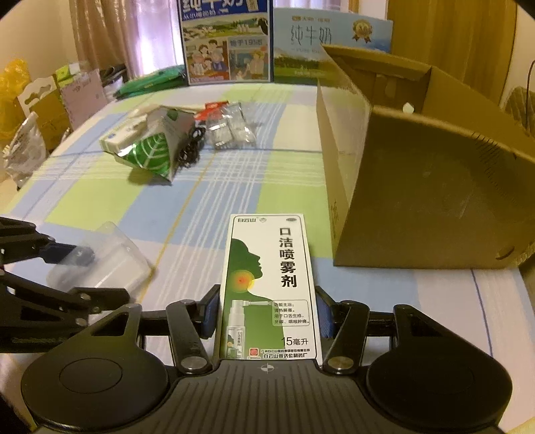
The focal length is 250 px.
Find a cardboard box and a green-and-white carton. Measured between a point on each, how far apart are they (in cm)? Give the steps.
Cardboard box: at (435, 186), depth ≈ 12.7 cm
Green-and-white carton: at (268, 311), depth ≈ 12.1 cm
Offset in the image plane ≈ 12.3 cm
Depth offset = 12.7 − 12.1 = 0.6 cm
Straight-line distance = √(offset in the image plane² + depth offset²) = √(12.3² + 0.6²) = 12.3 cm
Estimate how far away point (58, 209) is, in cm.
26.2
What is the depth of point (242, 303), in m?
0.125
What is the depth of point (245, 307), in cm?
12.3
